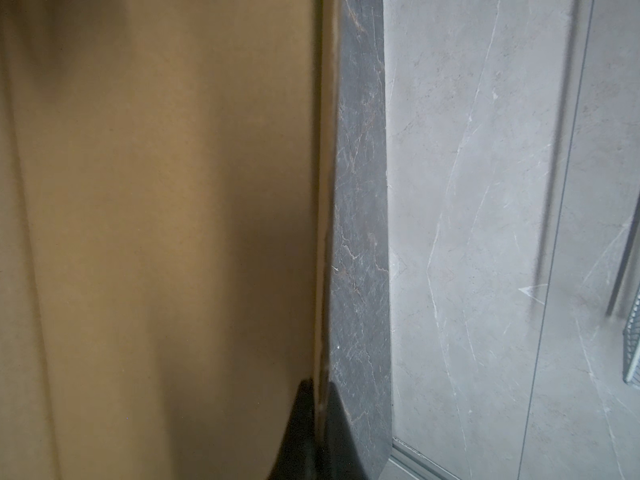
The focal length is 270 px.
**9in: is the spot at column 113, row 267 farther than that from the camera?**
No.

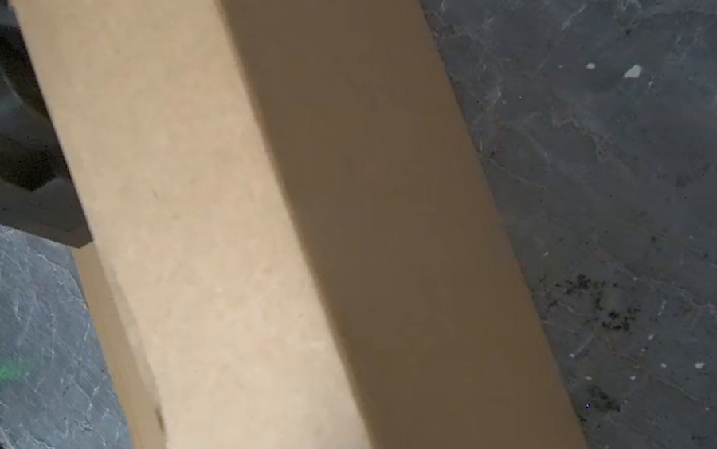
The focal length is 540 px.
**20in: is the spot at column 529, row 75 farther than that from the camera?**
No.

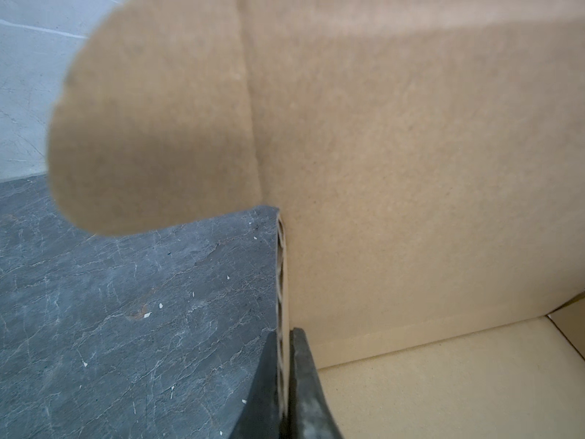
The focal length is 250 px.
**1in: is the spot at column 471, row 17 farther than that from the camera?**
Yes.

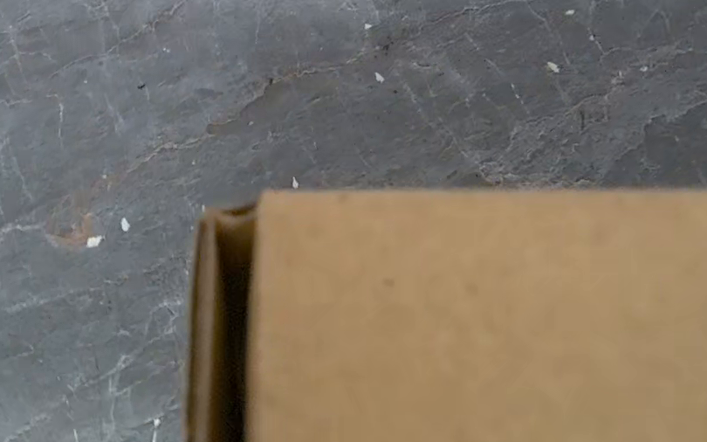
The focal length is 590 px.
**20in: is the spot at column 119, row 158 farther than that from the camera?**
No.

